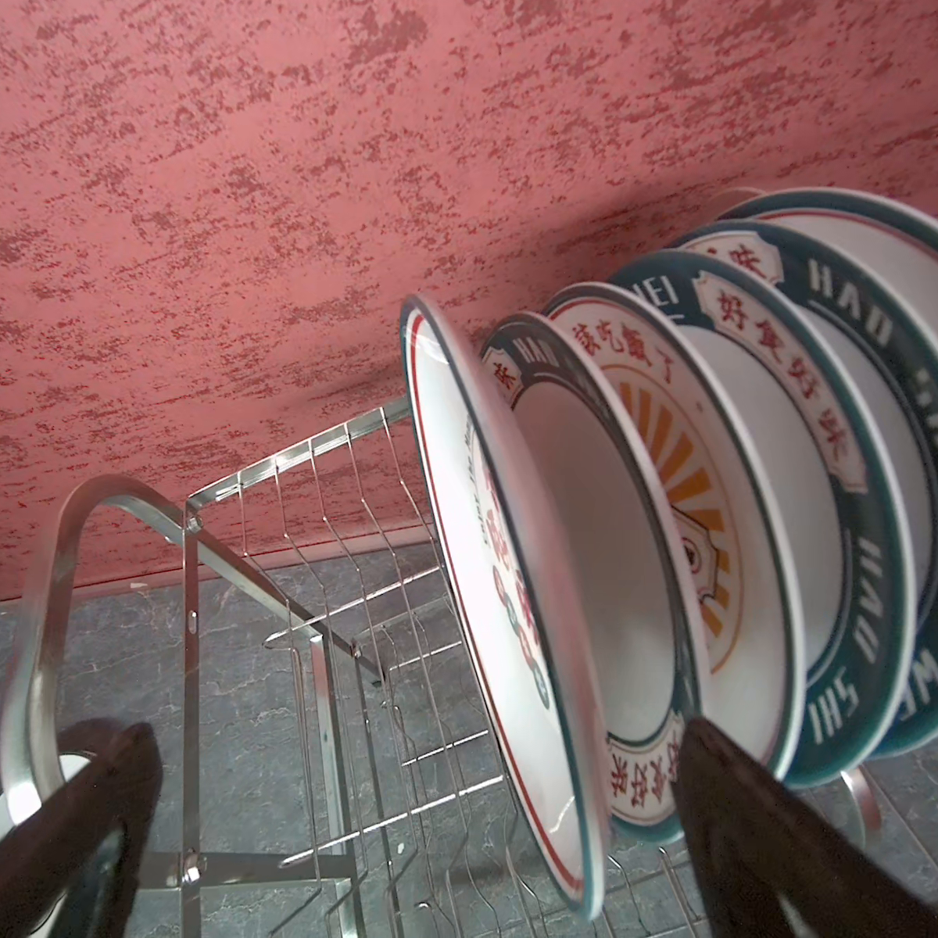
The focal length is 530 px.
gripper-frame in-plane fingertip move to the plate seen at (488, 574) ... right: 37 mm, down: 75 mm
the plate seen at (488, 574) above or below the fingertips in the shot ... above
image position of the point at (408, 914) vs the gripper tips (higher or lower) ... lower
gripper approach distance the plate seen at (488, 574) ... 146 mm
